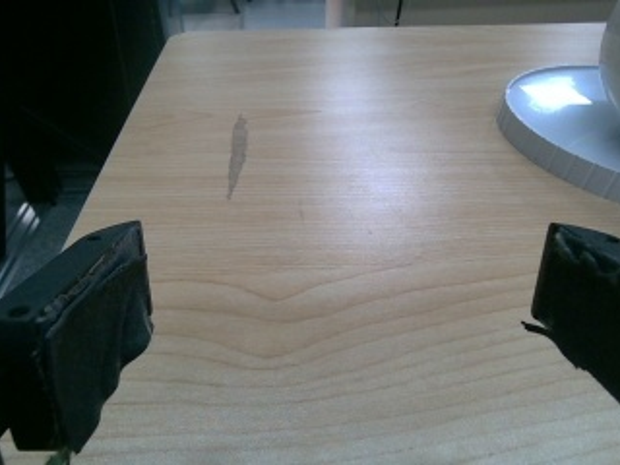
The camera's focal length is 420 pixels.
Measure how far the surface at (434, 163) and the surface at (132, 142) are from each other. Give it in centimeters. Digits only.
17.5
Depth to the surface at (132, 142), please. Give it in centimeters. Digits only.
24.6
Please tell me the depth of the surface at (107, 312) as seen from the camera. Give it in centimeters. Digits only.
7.3
